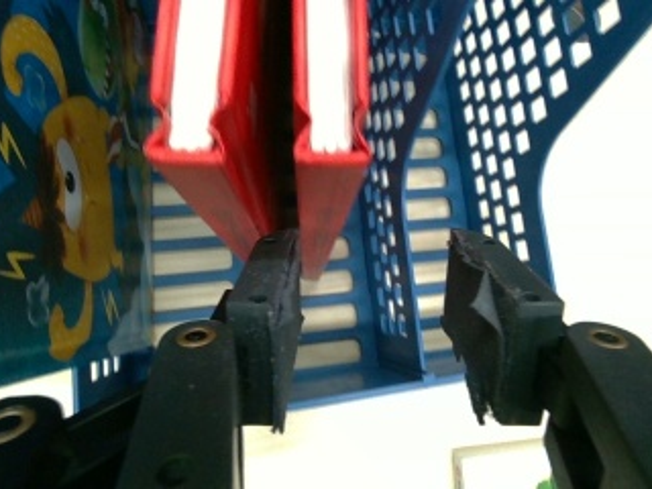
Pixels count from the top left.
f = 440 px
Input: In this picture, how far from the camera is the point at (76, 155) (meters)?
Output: around 0.183 m
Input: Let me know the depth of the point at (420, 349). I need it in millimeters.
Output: around 230 mm
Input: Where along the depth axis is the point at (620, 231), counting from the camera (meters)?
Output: around 0.357 m
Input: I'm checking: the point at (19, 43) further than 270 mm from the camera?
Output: nope
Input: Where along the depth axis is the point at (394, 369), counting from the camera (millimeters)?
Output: around 274 mm
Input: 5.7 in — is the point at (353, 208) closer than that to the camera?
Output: nope
